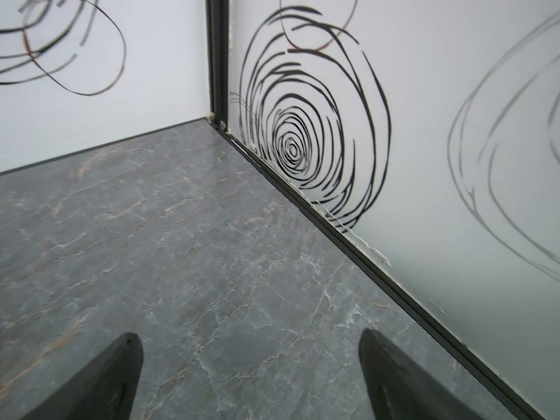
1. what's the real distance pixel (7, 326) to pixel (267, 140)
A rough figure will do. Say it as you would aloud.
forty centimetres
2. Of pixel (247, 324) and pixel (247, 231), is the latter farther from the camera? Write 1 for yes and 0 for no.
1
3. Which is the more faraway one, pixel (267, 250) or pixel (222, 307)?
pixel (267, 250)
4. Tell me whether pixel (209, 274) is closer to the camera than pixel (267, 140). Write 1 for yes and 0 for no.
1
